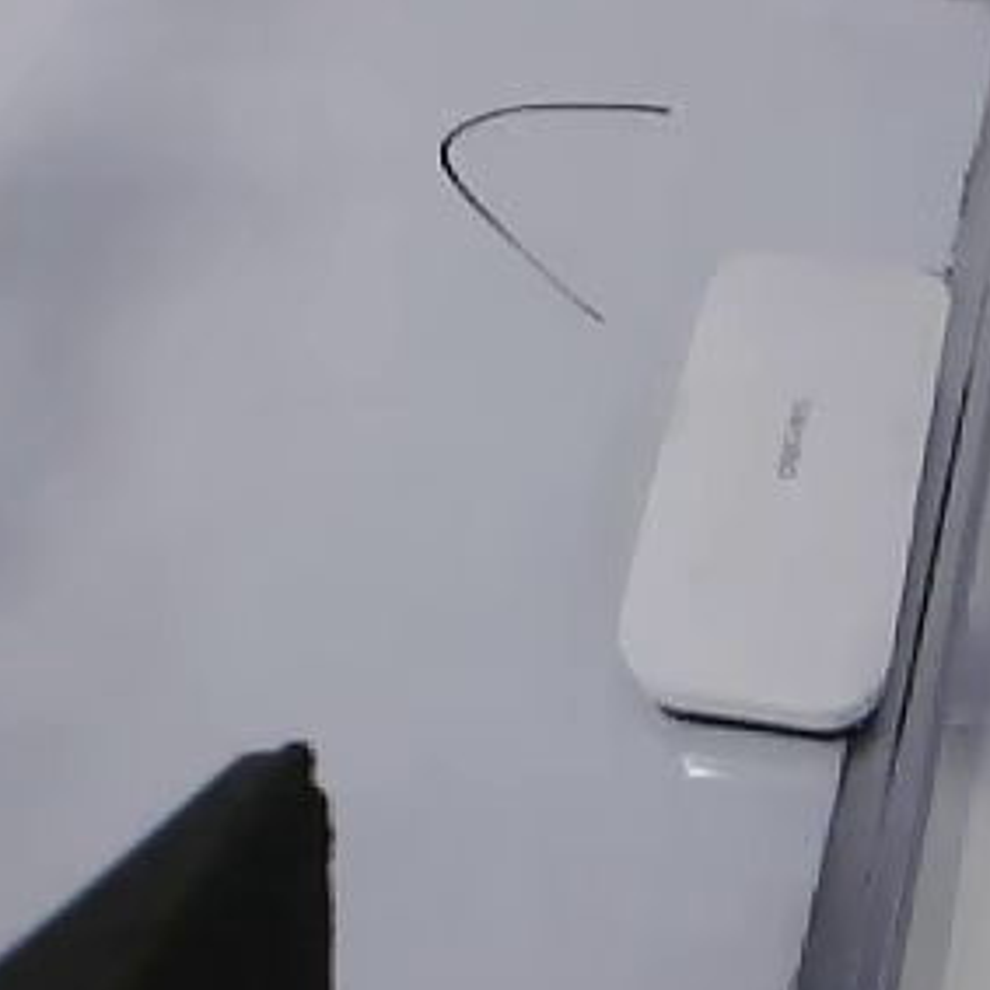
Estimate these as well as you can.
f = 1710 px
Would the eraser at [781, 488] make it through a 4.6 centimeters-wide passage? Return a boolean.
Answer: false
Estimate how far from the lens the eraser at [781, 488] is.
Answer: approximately 39 centimeters
